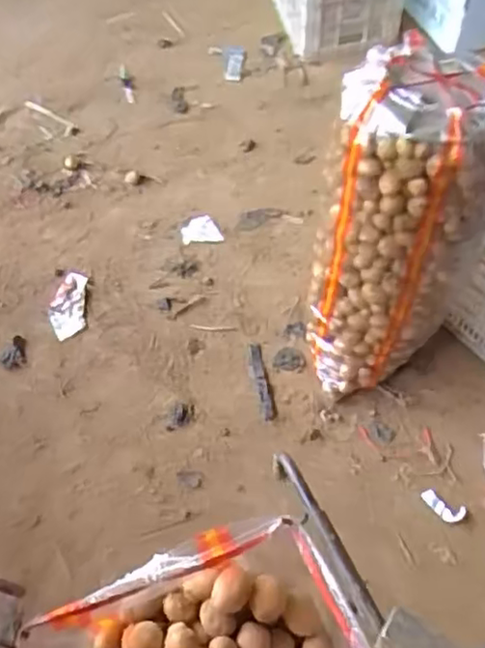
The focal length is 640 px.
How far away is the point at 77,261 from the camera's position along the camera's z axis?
70.34 inches

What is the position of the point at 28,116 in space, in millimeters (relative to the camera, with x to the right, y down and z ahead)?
(-764, -737, 2279)

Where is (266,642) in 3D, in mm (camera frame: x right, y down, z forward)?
(27, 353, 692)

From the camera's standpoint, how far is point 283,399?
1.49m

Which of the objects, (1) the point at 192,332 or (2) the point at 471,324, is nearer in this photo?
(2) the point at 471,324

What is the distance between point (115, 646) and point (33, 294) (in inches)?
46.75

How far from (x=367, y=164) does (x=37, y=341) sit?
3.263ft

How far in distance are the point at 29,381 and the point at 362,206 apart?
92.0cm

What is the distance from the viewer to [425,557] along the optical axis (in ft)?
4.07

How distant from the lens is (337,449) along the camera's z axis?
140.2 cm

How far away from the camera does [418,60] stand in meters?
1.06

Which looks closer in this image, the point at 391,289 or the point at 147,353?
the point at 391,289

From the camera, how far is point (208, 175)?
81.75 inches

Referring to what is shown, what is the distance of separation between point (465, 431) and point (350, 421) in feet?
0.84

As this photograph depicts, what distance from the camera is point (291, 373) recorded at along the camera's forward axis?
59.53 inches

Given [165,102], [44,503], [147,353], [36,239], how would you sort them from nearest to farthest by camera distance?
[44,503], [147,353], [36,239], [165,102]

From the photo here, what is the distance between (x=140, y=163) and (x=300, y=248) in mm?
671

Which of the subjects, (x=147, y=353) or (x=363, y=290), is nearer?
(x=363, y=290)

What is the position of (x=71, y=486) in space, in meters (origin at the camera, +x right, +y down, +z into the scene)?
(-0.374, 0.355, 1.366)

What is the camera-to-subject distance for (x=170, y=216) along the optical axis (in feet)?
6.02

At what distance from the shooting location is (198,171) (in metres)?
2.09

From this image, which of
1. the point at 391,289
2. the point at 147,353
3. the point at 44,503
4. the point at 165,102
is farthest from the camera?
the point at 165,102

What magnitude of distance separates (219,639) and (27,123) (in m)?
2.09
